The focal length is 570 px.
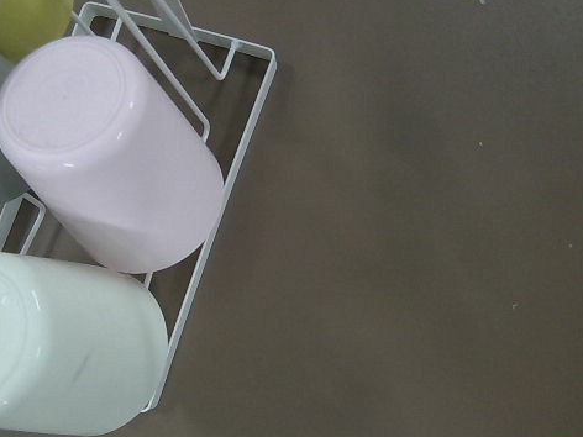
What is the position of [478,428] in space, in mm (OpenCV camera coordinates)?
(101, 114, 312)

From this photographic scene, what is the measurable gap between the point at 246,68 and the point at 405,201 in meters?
0.13

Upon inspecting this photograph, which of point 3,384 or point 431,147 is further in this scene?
point 431,147

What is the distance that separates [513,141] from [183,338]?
224mm

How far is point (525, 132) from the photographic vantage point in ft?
1.13

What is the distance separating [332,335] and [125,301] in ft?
0.45

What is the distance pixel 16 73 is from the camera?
0.660ft

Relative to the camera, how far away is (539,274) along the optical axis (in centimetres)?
32.8

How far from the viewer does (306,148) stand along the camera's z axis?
35.2 centimetres

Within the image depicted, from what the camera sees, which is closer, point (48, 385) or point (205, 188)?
point (48, 385)

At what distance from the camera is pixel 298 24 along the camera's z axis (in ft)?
1.21

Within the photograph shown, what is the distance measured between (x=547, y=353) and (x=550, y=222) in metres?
0.07

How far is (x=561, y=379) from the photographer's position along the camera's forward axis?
0.32m

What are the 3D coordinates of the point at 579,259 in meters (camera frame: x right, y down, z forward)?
(0.160, 0.023, 0.328)

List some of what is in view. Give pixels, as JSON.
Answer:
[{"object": "wire cup rack", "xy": [232, 163]}]

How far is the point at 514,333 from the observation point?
32.2cm

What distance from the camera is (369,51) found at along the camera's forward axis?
0.36 m

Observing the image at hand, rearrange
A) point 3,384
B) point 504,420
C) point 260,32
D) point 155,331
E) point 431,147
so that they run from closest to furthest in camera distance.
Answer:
point 3,384 < point 155,331 < point 504,420 < point 431,147 < point 260,32
